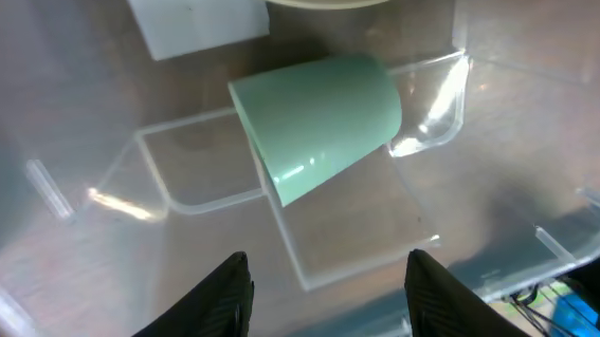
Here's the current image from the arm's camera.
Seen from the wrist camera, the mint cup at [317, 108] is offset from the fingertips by 0.7 cm left.
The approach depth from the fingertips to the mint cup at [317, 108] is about 10.6 cm.
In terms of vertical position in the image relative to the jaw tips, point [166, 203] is further up.
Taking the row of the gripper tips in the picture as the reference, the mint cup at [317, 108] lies above it.
